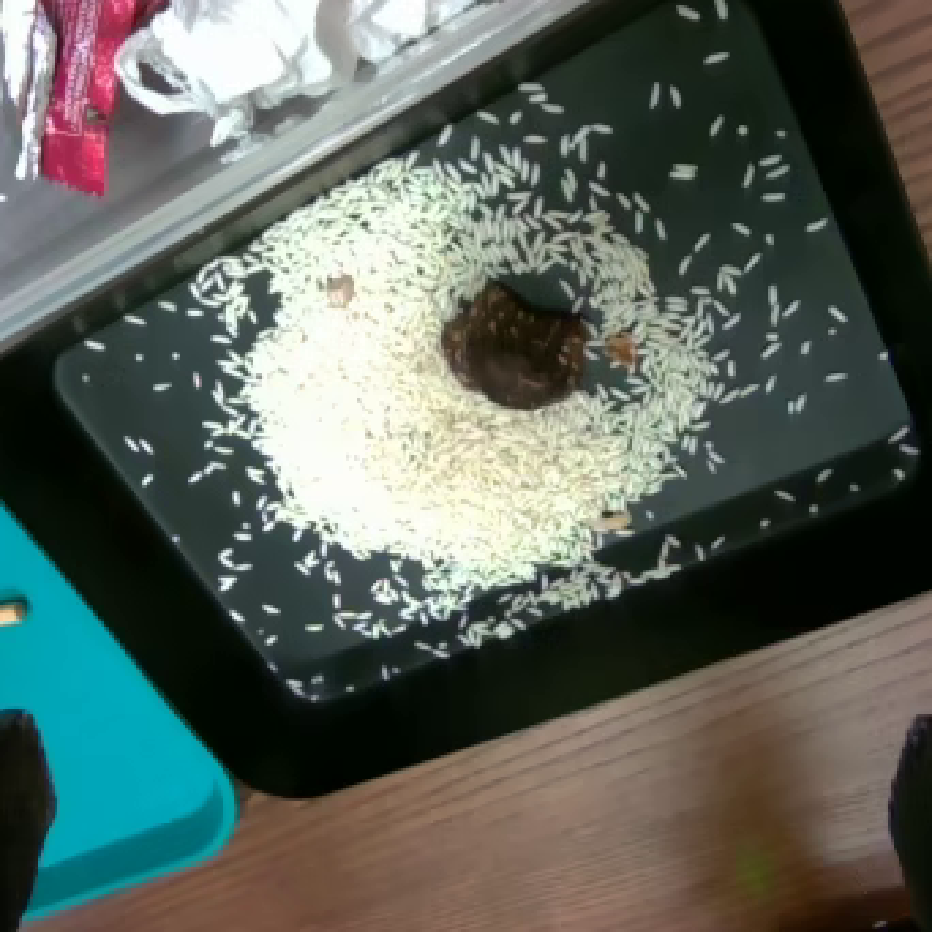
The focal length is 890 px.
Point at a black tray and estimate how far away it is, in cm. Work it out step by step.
Location: (919, 527)
Endpoints: (37, 537), (913, 234)
Size in the image = √((913 - 37)² + (537 - 234)²) = 927 px
Real size ≈ 28.1 cm
Depth = focal length × real size / size in the image = 890 × 28.1 / 927 = 27.0 cm
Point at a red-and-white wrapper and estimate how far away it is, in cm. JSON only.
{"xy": [88, 1], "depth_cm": 21.5}
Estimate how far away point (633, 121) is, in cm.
24.5
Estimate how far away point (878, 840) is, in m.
0.36
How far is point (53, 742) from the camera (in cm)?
37.9
